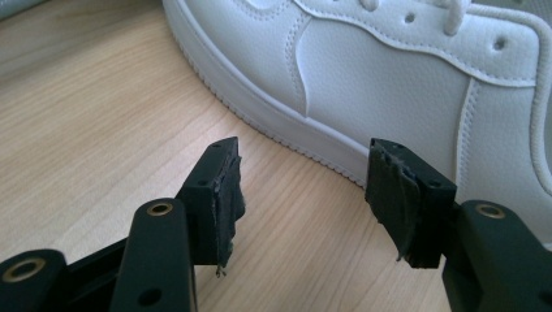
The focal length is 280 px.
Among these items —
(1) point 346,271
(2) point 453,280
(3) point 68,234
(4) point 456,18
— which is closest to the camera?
(2) point 453,280

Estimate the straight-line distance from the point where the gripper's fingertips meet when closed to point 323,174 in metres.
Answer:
0.059

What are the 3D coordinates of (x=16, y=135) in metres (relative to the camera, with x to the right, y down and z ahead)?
(-0.122, -0.009, 0.132)

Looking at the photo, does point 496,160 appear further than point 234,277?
No

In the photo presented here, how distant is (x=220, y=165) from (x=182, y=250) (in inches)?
1.25

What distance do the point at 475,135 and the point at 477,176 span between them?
0.061ft

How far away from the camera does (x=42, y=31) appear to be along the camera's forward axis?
0.511ft

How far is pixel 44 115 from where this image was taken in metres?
0.139

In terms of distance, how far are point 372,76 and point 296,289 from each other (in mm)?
107

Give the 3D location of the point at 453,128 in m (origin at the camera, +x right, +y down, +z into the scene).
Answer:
(0.072, -0.011, 0.113)

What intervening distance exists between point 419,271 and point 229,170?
0.136m

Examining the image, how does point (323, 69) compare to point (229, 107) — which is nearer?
point (323, 69)

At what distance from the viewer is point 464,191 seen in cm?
11.2

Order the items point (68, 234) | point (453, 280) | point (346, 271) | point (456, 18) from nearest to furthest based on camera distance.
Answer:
point (453, 280) → point (456, 18) → point (68, 234) → point (346, 271)

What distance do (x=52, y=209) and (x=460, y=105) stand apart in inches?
6.97

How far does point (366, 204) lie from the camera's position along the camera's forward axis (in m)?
0.168

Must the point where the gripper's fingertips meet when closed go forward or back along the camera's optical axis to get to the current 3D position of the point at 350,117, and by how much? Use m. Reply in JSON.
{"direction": "forward", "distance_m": 0.022}

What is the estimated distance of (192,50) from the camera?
161 mm

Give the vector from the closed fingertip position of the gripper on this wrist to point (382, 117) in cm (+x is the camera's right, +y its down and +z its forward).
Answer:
(3.8, -2.4, 1.5)

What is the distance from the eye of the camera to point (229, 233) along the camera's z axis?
86 mm

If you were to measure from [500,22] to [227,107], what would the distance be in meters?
0.130

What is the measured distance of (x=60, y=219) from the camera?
0.407 ft

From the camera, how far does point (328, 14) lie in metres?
0.123

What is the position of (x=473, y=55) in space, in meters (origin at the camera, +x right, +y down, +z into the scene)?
(0.072, -0.036, 0.101)

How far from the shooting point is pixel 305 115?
0.467 ft

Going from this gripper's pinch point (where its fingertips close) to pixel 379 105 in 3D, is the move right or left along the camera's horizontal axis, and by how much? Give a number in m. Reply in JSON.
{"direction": "right", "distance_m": 0.036}

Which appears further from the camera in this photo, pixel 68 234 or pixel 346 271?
pixel 346 271
